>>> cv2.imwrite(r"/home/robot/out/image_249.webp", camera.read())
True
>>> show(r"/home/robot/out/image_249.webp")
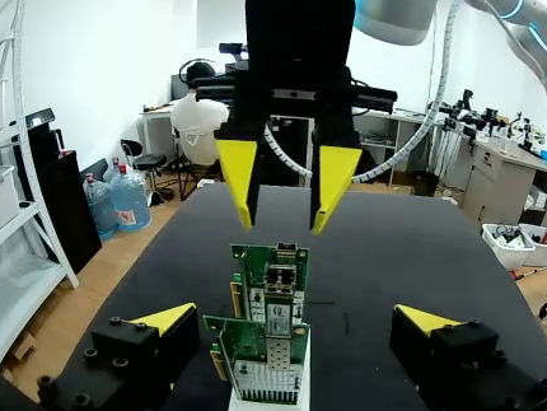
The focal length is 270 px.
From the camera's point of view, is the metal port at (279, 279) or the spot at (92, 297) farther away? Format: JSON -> {"answer": "spot at (92, 297)"}
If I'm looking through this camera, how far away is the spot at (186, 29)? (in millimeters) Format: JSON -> {"answer_mm": 2612}
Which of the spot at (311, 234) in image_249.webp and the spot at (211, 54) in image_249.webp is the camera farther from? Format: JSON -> {"answer": "spot at (211, 54) in image_249.webp"}
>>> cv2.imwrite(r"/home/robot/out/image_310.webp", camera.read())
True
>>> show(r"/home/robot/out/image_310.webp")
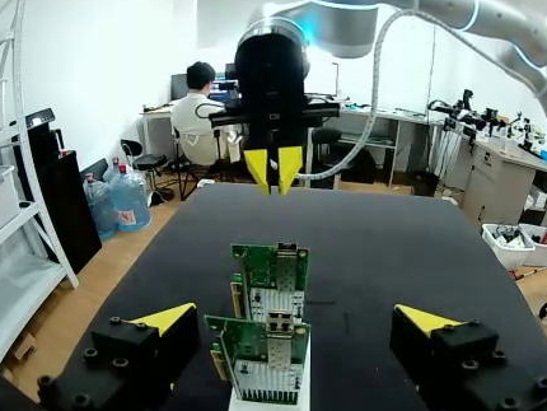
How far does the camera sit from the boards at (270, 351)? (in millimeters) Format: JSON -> {"answer_mm": 155}
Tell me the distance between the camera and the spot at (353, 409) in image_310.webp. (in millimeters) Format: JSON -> {"answer_mm": 206}
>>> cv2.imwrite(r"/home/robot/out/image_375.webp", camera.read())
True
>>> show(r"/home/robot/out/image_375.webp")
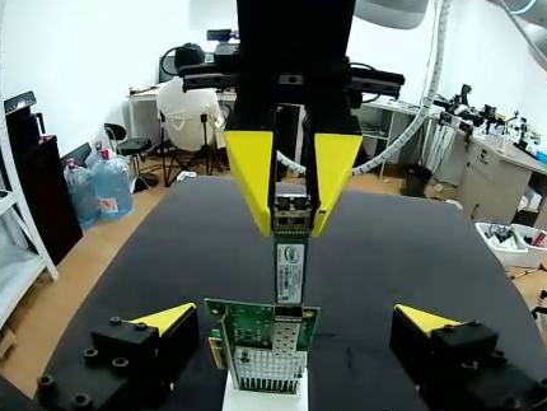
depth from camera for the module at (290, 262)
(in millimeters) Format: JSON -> {"answer_mm": 124}
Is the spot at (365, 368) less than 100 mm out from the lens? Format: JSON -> {"answer": false}
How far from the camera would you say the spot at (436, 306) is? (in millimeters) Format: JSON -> {"answer_mm": 307}
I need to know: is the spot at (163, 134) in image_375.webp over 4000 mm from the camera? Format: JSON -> {"answer": false}
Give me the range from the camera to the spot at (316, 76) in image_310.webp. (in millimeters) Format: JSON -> {"answer_mm": 2476}
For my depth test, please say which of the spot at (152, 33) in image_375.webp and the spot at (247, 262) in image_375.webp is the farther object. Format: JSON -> {"answer": "spot at (152, 33) in image_375.webp"}
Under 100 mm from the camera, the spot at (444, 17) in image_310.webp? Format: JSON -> {"answer": false}
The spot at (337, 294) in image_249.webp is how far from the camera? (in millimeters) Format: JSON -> {"answer_mm": 359}
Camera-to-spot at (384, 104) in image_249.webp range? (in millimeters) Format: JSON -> {"answer_mm": 162}
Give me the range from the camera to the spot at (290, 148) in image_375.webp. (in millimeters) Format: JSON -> {"answer_mm": 2251}
